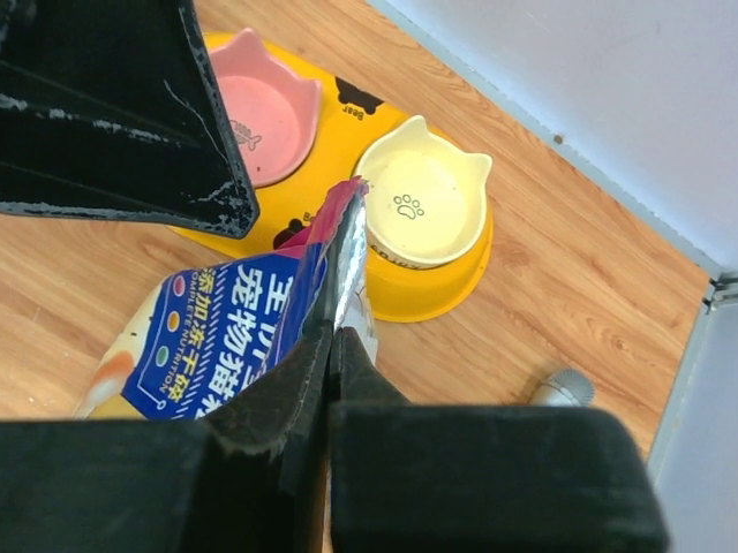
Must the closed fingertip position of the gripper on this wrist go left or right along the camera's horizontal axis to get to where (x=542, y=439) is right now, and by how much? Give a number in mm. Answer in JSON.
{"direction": "right", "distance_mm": 23}

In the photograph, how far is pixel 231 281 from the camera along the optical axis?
23.7 cm

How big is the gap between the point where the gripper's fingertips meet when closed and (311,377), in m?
0.048

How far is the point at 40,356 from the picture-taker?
0.375 m

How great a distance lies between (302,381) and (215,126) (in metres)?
0.069

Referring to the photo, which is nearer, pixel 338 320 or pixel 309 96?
pixel 338 320

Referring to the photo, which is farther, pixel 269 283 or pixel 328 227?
pixel 269 283

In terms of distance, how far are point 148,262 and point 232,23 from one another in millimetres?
248

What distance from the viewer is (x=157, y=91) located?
0.109 metres

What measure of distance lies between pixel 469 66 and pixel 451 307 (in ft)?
0.939

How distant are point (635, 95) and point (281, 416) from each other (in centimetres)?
54.9

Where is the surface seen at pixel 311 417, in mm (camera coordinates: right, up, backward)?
(-10, -25, -86)

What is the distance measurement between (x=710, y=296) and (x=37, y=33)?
74.7cm

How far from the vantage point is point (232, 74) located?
44.3 centimetres

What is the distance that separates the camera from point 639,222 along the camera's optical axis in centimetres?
59.8

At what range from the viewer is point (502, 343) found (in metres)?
0.509

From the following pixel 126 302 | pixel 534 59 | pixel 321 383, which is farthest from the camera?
pixel 534 59

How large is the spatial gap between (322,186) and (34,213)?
331mm

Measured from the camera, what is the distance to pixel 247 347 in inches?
8.91

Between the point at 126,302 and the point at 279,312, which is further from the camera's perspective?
the point at 126,302

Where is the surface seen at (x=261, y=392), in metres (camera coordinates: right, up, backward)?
(-0.020, -0.022, -0.093)

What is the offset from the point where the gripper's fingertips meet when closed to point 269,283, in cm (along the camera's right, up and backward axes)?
(-3.4, 1.4, -7.1)

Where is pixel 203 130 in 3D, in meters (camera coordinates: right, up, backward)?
(-0.042, 0.037, -0.123)

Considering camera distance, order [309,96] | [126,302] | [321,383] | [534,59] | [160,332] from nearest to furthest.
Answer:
[321,383], [160,332], [126,302], [309,96], [534,59]

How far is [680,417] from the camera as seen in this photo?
0.599 metres

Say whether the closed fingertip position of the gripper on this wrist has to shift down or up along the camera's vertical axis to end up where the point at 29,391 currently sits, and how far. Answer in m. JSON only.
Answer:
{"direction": "down", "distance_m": 0.071}

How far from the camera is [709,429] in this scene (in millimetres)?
576
